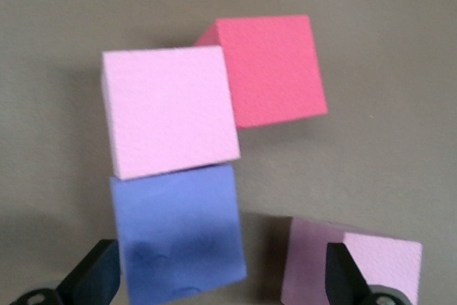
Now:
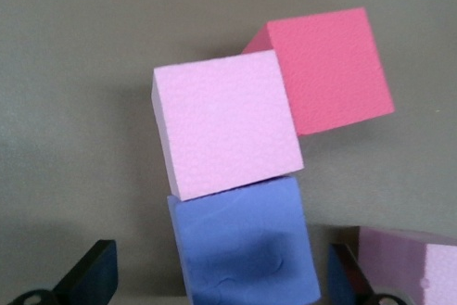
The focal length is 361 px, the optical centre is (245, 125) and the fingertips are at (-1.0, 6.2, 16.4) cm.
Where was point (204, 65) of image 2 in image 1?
[153, 54]
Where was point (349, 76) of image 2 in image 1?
[289, 77]
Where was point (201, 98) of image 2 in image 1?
[148, 85]
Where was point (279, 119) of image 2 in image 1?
[220, 110]
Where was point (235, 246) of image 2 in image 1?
[170, 225]
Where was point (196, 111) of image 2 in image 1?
[142, 97]
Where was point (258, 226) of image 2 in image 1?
[192, 209]
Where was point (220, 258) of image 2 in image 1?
[154, 236]
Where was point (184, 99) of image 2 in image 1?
[131, 85]
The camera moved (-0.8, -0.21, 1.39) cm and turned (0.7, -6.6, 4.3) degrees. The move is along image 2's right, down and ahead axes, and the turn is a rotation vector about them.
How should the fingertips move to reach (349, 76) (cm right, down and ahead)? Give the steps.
Match in image 1: (289, 77)
Lens distortion: small
With the camera's turn undone = (289, 77) rotated by (-0.7, 6.6, -4.3) degrees = (328, 76)
Parallax in x = 328 − 349 = -21 px
Pixels from centre = 328 − 245 = 83 px
Depth = (focal length × move right − pixels from centre × move ahead) / parallax = (361 × (-0.8) − 83 × 1.39) / (-21) = (-288.8 − 115.37) / (-21) = -404.17 / (-21) = 19.2 cm
Right of the camera = (x − centre x) × depth / focal length = (349 − 245) × 19.2 / 361 = 5.5 cm
Down from the camera = (y − centre y) × depth / focal length = (76 − 125) × 19.2 / 361 = -2.6 cm
Offset = (right, down, depth) − fingertips = (5.5, -2.6, 19.2) − (-1.0, 6.2, 16.4) = (6.5, -8.8, 2.8) cm
Is that point where the fingertips would close? no
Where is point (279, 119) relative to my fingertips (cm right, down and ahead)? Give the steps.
Match in image 1: (220, 110)
Lens distortion: small
With the camera's turn undone = (220, 110) rotated by (-0.7, 6.6, -4.3) degrees = (261, 115)
Parallax in x = 261 − 279 = -18 px
Pixels from centre = 261 − 245 = 16 px
Depth = (focal length × move right − pixels from centre × move ahead) / parallax = (361 × (-0.8) − 16 × 1.39) / (-18) = (-288.8 − 22.24) / (-18) = -311.04 / (-18) = 17.3 cm
Right of the camera = (x − centre x) × depth / focal length = (279 − 245) × 17.3 / 361 = 1.6 cm
Down from the camera = (y − centre y) × depth / focal length = (119 − 125) × 17.3 / 361 = -0.3 cm
Offset = (right, down, depth) − fingertips = (1.6, -0.3, 17.3) − (-1.0, 6.2, 16.4) = (2.6, -6.5, 0.9) cm
Is that point where the fingertips would close? no
